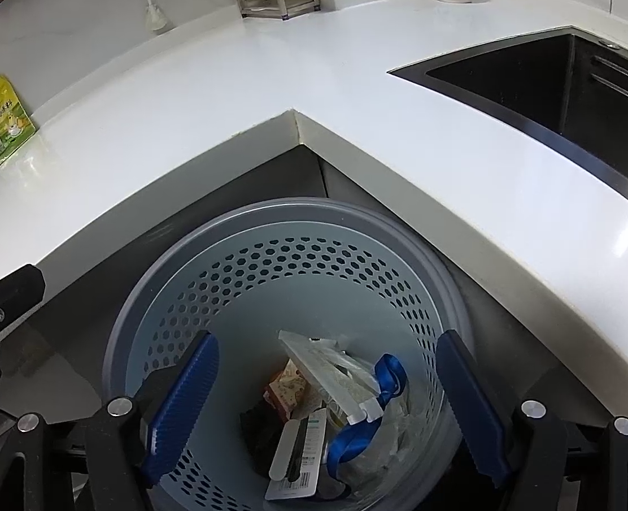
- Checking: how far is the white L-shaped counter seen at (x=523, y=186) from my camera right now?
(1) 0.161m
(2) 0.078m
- (1)
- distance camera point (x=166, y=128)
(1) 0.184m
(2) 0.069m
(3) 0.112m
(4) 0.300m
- (4)
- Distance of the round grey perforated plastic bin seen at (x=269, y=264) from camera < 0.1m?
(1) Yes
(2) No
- (2)
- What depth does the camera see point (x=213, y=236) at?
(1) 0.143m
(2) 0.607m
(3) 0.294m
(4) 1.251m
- (3)
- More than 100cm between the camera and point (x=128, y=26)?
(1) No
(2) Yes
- (1)
